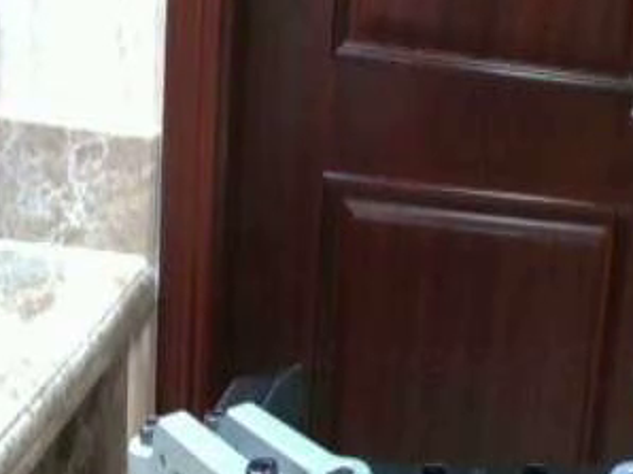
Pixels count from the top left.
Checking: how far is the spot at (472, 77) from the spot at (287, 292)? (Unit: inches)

13.6 inches

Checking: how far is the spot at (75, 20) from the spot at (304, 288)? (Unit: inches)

15.4 inches

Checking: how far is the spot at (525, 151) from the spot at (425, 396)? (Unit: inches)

12.1 inches

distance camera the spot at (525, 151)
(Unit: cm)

93.6 centimetres

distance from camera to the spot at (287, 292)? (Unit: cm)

100.3 centimetres

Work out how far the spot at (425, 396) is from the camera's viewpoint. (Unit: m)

1.020 metres

